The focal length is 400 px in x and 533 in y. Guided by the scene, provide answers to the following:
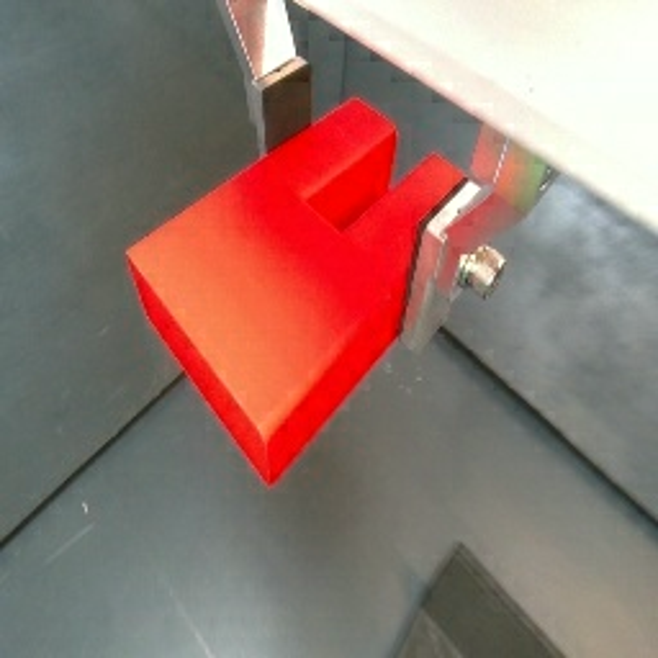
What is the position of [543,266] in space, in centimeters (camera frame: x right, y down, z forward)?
(17.2, -3.8, 30.9)

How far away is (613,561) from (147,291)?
12.68 inches

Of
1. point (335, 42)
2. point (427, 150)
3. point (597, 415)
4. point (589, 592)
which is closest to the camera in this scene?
point (589, 592)

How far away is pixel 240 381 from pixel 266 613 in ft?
0.617

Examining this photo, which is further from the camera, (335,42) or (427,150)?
(335,42)

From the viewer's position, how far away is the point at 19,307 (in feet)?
0.802

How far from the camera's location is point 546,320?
1.013 feet

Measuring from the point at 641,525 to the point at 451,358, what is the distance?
15.8 cm

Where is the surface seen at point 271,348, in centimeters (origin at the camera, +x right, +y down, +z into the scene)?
(-1.3, 0.3, 10.8)

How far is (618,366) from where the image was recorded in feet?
0.949

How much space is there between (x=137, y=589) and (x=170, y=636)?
3.1 centimetres

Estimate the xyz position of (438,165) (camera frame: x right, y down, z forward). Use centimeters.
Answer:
(4.4, -4.7, 15.2)

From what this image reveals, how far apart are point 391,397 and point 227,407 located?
22.6 cm

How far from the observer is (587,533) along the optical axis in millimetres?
282

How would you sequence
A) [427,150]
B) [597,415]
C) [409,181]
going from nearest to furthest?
1. [409,181]
2. [597,415]
3. [427,150]

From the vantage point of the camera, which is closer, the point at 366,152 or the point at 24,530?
the point at 366,152

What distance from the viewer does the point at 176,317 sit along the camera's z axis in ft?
0.368

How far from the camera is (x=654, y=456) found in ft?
0.920

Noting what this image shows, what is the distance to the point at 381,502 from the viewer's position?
0.924 ft

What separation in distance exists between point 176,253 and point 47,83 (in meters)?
0.200

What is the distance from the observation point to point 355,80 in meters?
0.375

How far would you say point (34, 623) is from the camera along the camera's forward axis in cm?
23.5
